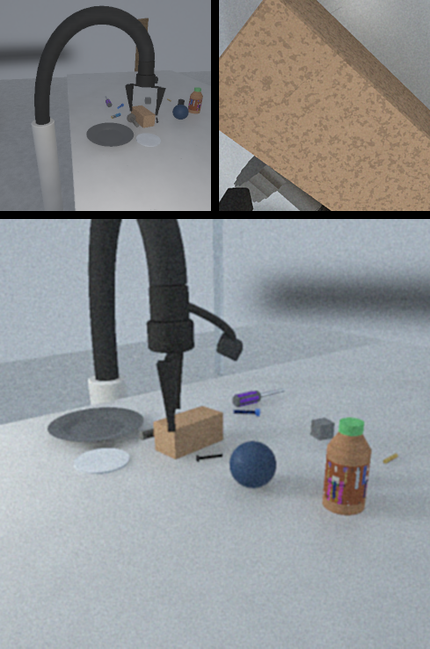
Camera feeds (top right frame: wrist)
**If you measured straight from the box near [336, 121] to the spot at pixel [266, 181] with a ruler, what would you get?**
52 millimetres

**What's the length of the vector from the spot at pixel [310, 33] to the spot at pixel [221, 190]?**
133 millimetres

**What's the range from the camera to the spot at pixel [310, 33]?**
106 millimetres

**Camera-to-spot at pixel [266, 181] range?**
147 millimetres

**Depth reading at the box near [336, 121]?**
117 millimetres

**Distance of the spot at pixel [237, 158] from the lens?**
189 millimetres

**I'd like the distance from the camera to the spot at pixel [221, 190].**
199 millimetres

